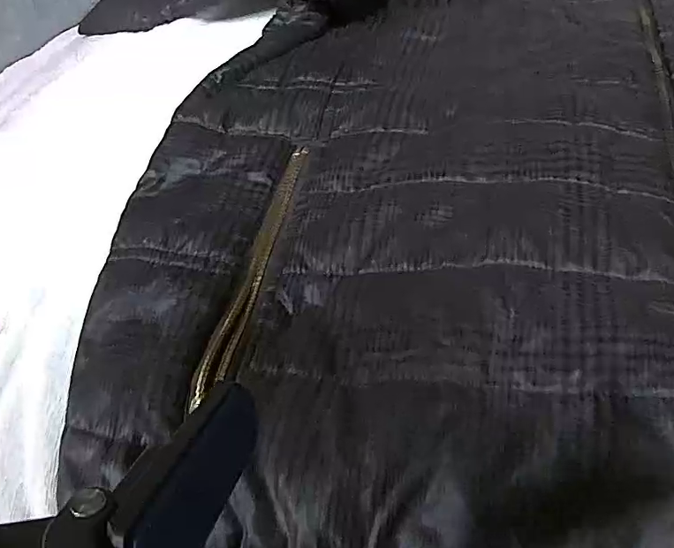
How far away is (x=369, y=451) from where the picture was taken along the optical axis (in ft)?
0.50

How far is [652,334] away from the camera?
14.9 cm

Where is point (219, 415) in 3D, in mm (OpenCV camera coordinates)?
(-23, 27, 100)

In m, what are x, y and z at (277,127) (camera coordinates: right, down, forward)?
(-0.031, -0.071, 0.262)

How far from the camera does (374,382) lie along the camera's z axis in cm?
16.7

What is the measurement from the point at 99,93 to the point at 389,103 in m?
0.24

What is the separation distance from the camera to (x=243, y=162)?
0.25 metres

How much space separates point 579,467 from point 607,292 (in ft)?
0.20

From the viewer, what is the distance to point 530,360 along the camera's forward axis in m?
0.15

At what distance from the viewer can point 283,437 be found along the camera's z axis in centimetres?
16.6

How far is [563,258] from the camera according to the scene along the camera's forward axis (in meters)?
0.17

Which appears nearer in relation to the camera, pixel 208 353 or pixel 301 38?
pixel 208 353

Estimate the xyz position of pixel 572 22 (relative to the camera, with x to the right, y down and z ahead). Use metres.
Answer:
(0.129, -0.145, 0.263)

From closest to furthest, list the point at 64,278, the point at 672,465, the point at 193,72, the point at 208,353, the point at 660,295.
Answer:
the point at 672,465
the point at 660,295
the point at 208,353
the point at 64,278
the point at 193,72

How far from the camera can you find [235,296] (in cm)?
21.3

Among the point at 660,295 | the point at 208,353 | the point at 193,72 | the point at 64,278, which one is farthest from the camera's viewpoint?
the point at 193,72

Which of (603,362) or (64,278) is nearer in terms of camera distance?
(603,362)

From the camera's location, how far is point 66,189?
30.9 cm

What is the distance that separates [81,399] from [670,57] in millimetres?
323

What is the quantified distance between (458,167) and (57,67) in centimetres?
40.8

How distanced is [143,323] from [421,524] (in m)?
0.13

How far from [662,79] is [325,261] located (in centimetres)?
18.7

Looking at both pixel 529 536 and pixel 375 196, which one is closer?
pixel 529 536
